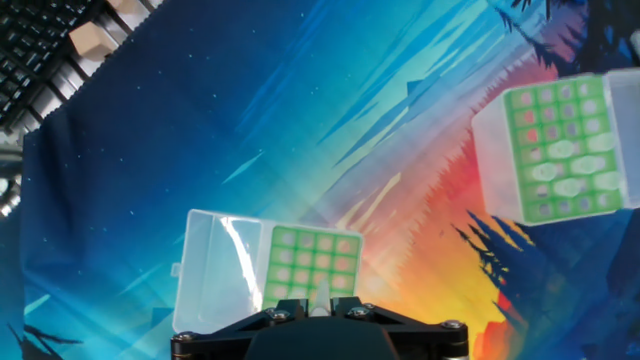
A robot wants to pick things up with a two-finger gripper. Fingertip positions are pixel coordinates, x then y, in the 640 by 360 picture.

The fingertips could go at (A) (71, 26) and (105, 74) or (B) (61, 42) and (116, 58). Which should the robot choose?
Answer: A

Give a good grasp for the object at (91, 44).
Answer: [[94, 75], [101, 15]]

